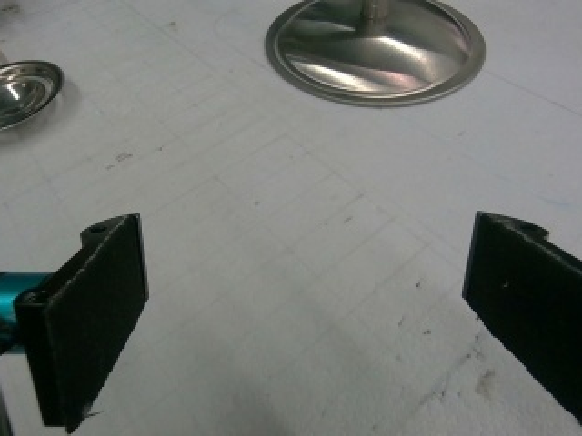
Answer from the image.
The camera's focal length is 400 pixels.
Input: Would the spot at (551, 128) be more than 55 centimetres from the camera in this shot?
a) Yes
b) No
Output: b)
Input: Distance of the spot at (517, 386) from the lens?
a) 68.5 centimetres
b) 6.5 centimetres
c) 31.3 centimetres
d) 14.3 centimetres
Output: d)
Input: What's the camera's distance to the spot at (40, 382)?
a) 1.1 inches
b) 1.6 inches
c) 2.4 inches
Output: c)
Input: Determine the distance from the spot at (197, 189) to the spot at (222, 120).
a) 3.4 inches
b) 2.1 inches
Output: b)
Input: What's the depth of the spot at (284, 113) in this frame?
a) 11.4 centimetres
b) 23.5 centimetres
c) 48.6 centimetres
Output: b)
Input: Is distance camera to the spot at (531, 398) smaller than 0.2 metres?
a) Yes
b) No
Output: a)
